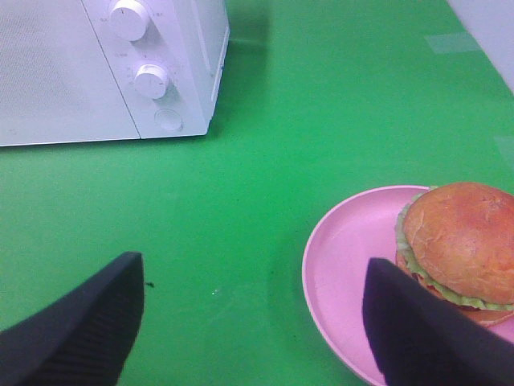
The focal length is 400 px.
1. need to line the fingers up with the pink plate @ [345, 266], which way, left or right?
right
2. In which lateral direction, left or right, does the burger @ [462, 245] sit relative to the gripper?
right
